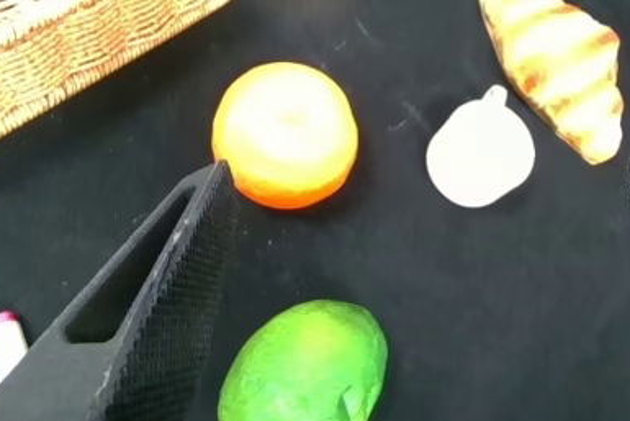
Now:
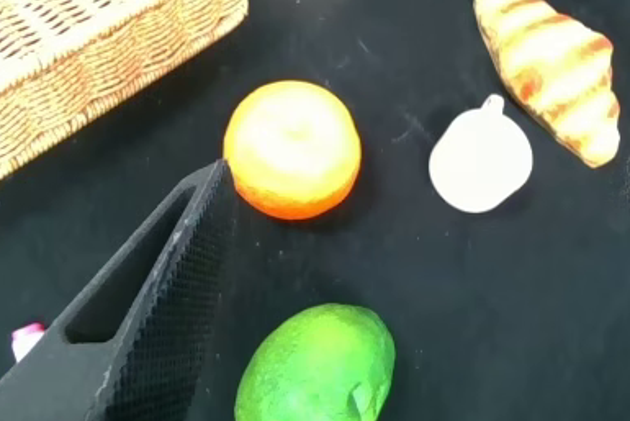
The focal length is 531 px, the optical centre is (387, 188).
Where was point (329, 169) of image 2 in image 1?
[324, 158]
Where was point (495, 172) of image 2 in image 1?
[494, 166]
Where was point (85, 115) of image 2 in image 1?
[64, 89]
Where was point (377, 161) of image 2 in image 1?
[373, 150]
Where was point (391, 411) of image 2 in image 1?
[381, 413]
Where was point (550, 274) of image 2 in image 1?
[547, 273]
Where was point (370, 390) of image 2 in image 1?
[361, 393]
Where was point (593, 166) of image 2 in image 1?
[593, 163]
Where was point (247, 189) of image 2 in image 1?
[237, 176]
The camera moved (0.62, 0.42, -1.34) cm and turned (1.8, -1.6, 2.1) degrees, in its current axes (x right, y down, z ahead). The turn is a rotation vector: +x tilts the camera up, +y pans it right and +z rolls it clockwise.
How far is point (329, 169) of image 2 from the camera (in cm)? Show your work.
In image 1: (324, 158)
Lens distortion: small
Corrected for the turn = (324, 158) rotated by (-1.8, 1.6, -2.1) degrees = (338, 177)
Parallax in x = 338 - 329 = 9 px, too small to triangulate
Estimated depth ≈ 27.1 cm
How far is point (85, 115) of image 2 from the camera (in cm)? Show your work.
In image 1: (64, 89)
Lens distortion: small
Corrected for the turn = (64, 89) rotated by (-1.8, 1.6, -2.1) degrees = (82, 119)
Parallax in y = 119 - 115 = 4 px, too small to triangulate
Estimated depth ≈ 29.0 cm
